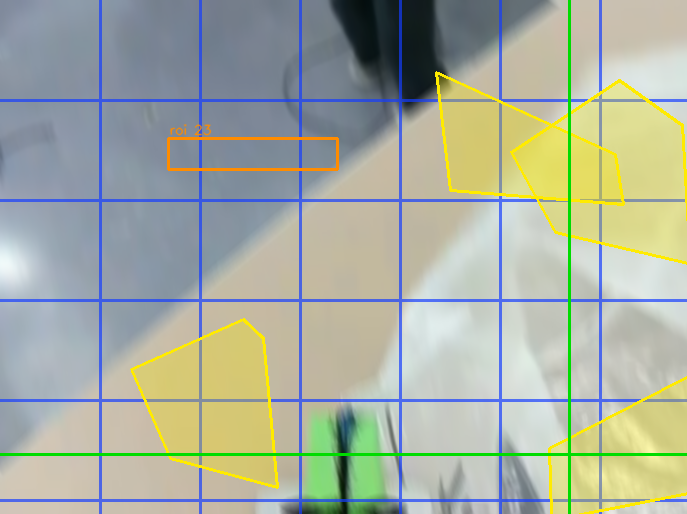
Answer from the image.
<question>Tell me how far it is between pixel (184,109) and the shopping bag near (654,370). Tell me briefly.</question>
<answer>Best guess: 5.0 ft.</answer>
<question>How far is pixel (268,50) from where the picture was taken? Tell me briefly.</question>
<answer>5.4 ft, roughly.</answer>
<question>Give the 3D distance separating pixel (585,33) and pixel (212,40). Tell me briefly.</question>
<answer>The distance is about 4.8 ft.</answer>
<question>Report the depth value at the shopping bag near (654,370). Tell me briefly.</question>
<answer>1.2 ft.</answer>
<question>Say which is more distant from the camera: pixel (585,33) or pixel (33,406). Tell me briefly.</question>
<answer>Probably pixel (33,406).</answer>
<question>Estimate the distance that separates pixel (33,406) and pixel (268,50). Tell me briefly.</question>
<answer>Roughly 3.9 ft.</answer>
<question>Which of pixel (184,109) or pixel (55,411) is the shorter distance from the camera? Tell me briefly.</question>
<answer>Pixel (55,411).</answer>
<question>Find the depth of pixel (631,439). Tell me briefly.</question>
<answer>Roughly 1.1 ft.</answer>
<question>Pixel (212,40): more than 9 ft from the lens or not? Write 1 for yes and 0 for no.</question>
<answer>0</answer>
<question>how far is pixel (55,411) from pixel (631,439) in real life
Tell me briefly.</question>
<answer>About 4.8 ft.</answer>
